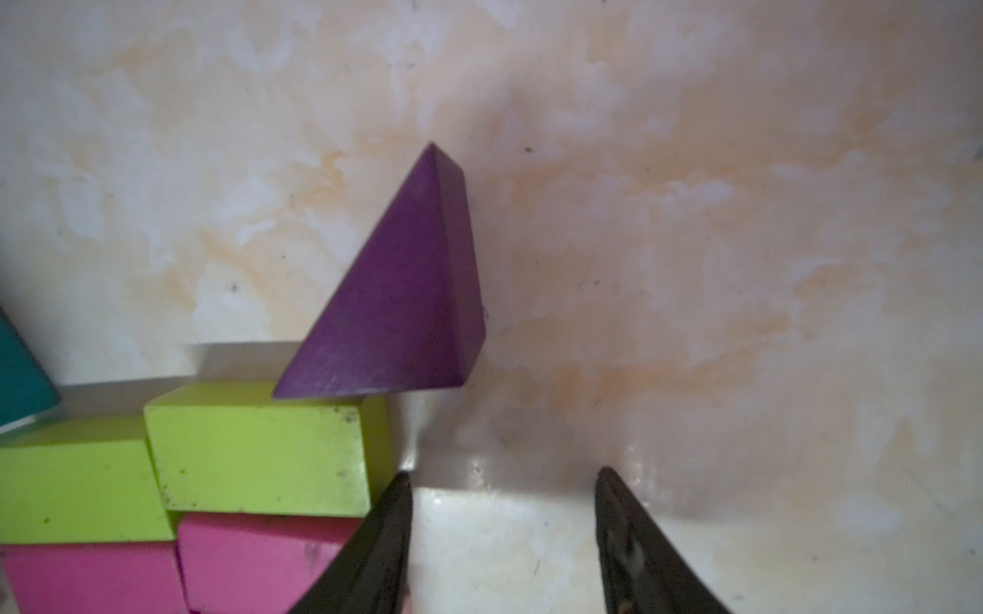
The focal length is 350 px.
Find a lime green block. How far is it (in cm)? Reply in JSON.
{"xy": [250, 453], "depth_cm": 9.0}
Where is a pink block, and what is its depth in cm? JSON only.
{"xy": [254, 561], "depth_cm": 9.5}
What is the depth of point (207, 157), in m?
0.09
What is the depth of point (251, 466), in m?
0.09
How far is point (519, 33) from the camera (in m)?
0.08
